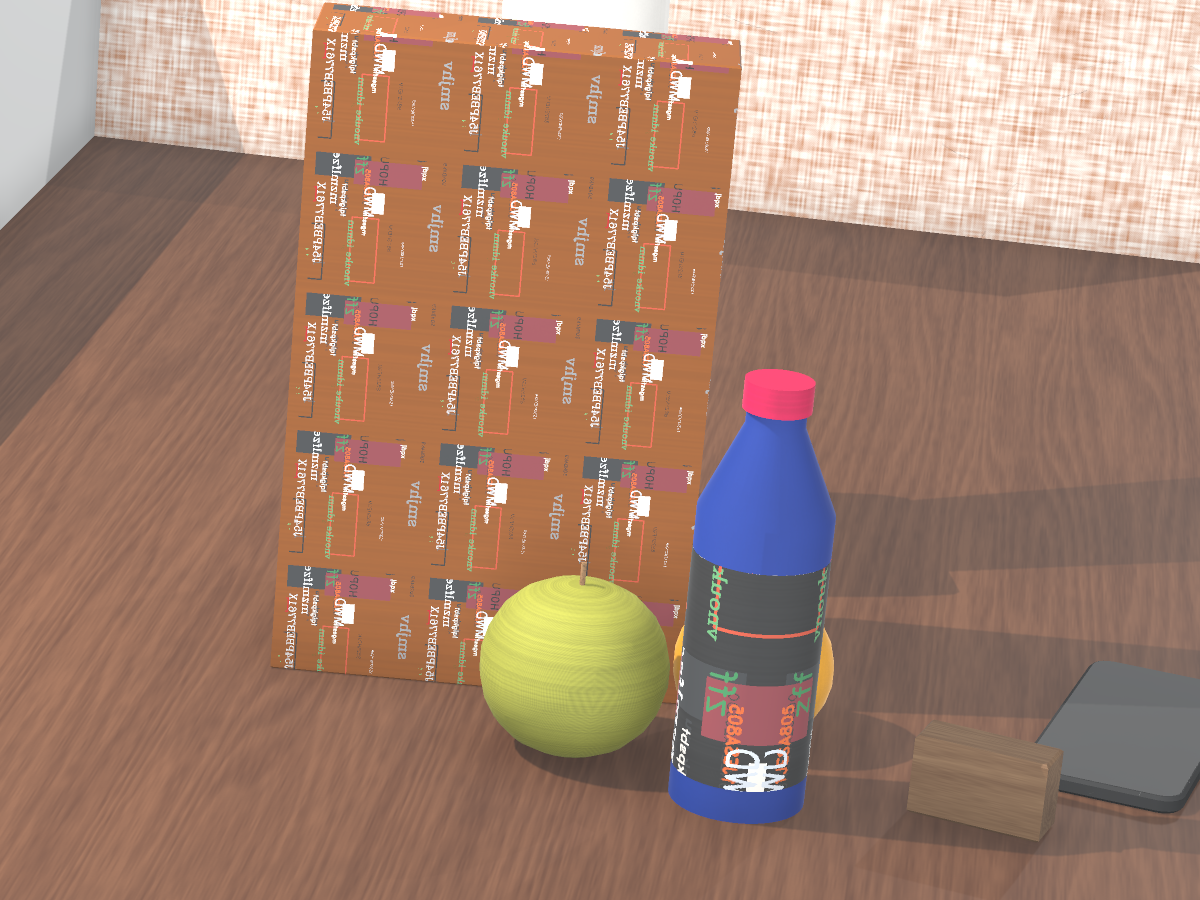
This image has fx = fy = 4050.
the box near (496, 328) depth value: 1.81m
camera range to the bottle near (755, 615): 1.71m
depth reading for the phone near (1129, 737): 1.86m
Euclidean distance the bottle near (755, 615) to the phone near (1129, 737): 0.23m
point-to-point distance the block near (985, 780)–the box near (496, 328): 0.30m
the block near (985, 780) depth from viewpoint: 1.75m
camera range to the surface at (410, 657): 1.86m
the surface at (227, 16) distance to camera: 2.71m
